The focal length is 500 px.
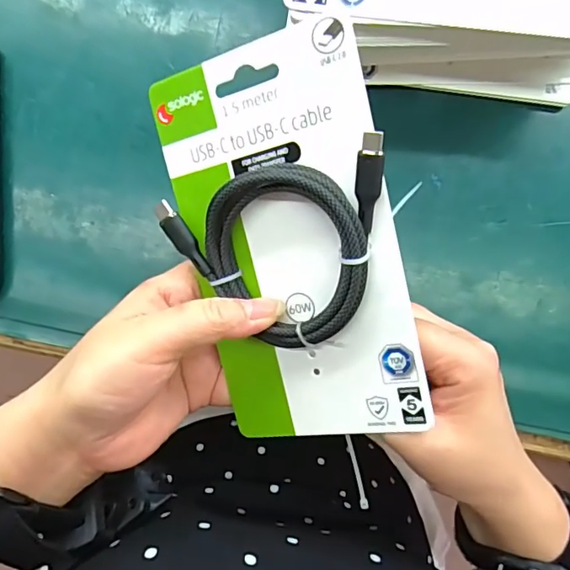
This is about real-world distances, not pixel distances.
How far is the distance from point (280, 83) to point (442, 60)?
0.451ft

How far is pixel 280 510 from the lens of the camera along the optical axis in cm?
32.1

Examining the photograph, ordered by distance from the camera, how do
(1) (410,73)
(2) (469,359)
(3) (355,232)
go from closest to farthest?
(3) (355,232) < (2) (469,359) < (1) (410,73)

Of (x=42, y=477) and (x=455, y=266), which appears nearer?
(x=42, y=477)

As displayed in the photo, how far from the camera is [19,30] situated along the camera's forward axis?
30.8 cm

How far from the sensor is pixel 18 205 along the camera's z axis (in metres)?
0.305

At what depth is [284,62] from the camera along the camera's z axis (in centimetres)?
20.9

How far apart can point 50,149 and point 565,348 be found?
33.9 centimetres

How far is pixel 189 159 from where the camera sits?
235mm

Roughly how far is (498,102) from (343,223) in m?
0.180

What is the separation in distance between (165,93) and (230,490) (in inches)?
9.80

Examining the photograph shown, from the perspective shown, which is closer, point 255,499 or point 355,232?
point 355,232

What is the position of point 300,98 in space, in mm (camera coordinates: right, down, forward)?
(6, -78, 209)

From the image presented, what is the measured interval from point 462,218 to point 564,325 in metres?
0.090

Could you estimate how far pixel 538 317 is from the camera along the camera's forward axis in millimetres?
303

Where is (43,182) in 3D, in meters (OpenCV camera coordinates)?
(-0.149, -0.063, 0.306)

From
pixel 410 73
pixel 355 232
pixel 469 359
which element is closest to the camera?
pixel 355 232

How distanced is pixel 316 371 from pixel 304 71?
13.3cm

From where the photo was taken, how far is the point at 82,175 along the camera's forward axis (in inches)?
12.10

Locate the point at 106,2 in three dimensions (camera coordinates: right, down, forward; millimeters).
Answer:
(-111, -175, 308)

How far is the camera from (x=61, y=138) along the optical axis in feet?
1.010

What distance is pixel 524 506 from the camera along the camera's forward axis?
0.777 feet

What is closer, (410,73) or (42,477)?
(42,477)
